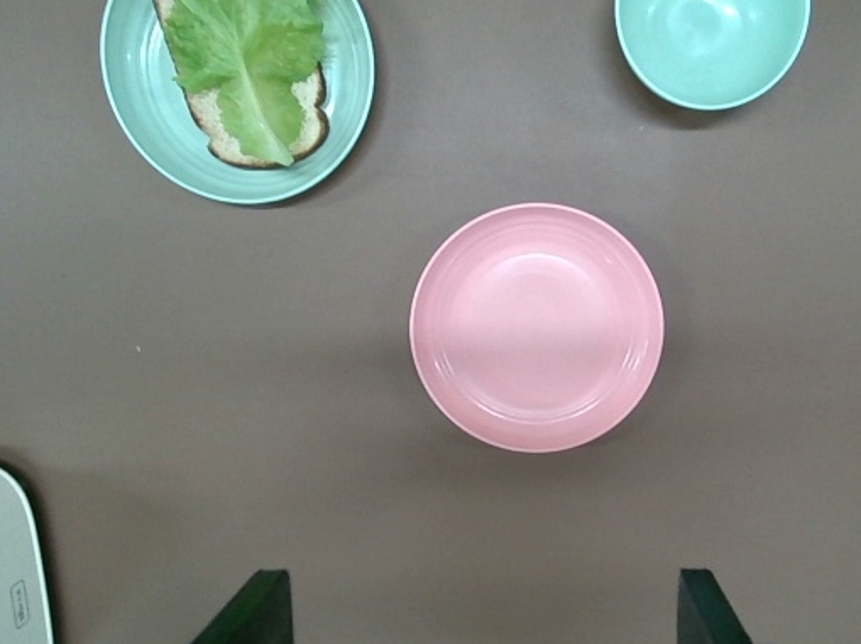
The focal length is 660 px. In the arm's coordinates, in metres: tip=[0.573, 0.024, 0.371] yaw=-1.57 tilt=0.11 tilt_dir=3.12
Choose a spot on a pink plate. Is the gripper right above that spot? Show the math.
Pink plate: at (535, 313)
Going straight down, the gripper lands at: (515, 320)
Error right in the picture ≈ 0.016 m
Error up in the picture ≈ 0.005 m
Picture right, in the arm's axes = (cos(yaw), sin(yaw)) = (cos(-1.57), sin(-1.57)) = (0.001, -1.000)
Picture up, in the arm's axes = (-sin(yaw), cos(yaw)) = (1.000, 0.001)
Move = error right × picture right + error up × picture up = 0.016 × (0.001, -1.000) + 0.005 × (1.000, 0.001) = (0.005, -0.016) m
New position = tip + move = (0.573, 0.024) + (0.005, -0.016) = (0.578, 0.008) m
Distance to move = √(0.005² + (-0.016)²) = 0.017 m
Lined up (within 0.02 m)? 0.017 < 0.02, so yes
